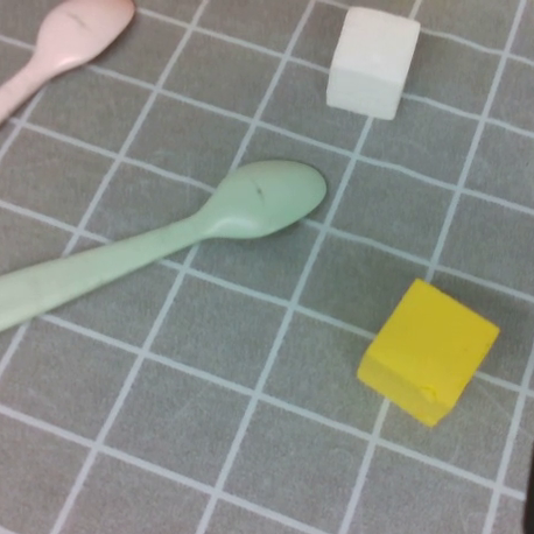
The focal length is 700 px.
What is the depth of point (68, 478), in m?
0.263
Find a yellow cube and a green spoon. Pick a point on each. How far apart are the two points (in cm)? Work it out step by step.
Yellow cube: pixel (421, 362), depth ≈ 24.6 cm
Green spoon: pixel (262, 197), depth ≈ 29.2 cm
Gap in the image plane ≈ 8.6 cm
Depth gap = 29.2 - 24.6 = 4.6 cm
Straight-line distance = √(gap in the image plane² + depth gap²) = √(8.6² + 4.6²) = 9.8 cm
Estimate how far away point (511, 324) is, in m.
0.290
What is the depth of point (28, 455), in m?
0.266
